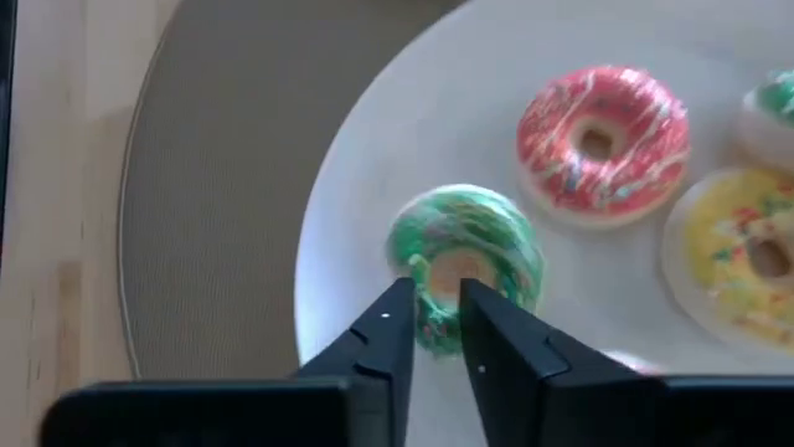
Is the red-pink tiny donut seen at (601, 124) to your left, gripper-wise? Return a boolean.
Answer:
false
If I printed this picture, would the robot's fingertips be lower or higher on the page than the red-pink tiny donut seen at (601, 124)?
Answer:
Lower.
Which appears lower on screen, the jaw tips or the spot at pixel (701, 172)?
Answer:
The jaw tips.
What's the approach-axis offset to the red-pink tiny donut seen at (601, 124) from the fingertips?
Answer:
Roughly 24 millimeters.
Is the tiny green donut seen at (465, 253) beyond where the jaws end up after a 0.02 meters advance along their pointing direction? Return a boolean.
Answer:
false
